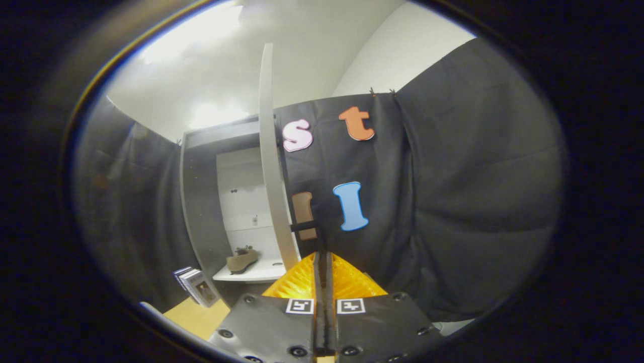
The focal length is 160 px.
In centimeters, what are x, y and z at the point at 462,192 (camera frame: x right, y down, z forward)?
(64.0, 2.6, 57.6)

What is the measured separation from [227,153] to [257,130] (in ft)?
1.119

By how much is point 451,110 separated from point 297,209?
1.055m

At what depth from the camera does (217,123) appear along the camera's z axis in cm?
48.6

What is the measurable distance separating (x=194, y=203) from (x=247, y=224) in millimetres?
300

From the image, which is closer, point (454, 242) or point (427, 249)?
point (454, 242)

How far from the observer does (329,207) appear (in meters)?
0.948

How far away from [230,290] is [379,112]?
1399mm

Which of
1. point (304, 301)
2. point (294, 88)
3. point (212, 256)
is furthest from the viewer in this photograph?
point (294, 88)

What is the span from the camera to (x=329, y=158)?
0.956 metres

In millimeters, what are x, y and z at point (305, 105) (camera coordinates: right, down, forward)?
(-143, -654, 999)

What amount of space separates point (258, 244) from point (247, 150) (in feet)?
1.763

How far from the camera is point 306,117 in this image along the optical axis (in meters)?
0.984

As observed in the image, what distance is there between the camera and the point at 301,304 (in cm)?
6.3

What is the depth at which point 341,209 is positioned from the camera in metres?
0.939

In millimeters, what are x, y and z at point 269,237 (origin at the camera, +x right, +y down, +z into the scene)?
(-269, 269, 724)

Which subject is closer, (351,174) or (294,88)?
(351,174)

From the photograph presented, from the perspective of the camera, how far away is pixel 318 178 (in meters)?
0.956

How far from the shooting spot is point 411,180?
0.916 metres

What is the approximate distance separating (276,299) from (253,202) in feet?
2.428

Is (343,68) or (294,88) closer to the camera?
(343,68)

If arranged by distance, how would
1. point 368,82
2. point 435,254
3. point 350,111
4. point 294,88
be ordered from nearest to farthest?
point 435,254, point 350,111, point 368,82, point 294,88

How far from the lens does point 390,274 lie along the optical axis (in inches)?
36.47
